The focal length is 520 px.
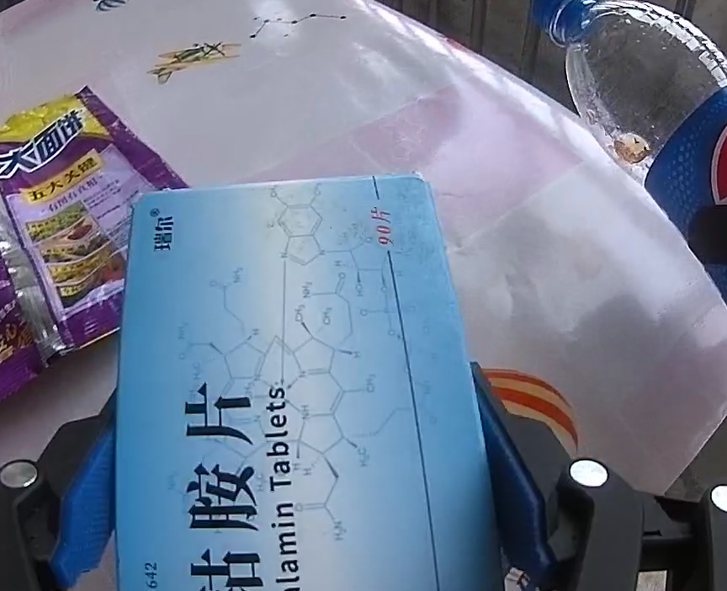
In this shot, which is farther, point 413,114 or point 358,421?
point 413,114

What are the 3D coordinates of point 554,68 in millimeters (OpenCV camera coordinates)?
(414, -461, 956)

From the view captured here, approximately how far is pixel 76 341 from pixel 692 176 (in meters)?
0.229

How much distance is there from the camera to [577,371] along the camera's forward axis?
0.634 ft

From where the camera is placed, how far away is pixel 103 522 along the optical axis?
7.8 centimetres

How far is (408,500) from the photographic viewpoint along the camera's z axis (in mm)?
85

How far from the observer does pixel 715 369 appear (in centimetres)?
18.8

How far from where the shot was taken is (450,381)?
0.314 ft

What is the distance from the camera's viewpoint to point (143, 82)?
0.321 m

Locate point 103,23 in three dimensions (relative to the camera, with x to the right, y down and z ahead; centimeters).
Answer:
(-24.1, -25.4, 39.2)

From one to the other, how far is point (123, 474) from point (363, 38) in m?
0.341

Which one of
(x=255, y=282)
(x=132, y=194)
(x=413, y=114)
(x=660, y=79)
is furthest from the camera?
(x=413, y=114)

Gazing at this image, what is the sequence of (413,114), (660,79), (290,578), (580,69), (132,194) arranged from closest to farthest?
(290,578) < (660,79) < (580,69) < (132,194) < (413,114)

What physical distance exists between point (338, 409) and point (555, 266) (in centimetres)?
16.4

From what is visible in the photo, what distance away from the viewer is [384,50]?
0.329 metres

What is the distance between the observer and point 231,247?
103mm

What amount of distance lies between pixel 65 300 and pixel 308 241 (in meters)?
0.135

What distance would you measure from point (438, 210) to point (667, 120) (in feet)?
0.392

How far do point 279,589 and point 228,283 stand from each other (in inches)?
2.32

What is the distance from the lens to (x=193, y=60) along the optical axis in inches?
13.16

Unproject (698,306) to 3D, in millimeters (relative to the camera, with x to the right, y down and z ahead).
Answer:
(158, 9, 206)

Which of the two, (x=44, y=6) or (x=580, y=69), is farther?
(x=44, y=6)

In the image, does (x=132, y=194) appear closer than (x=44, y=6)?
Yes
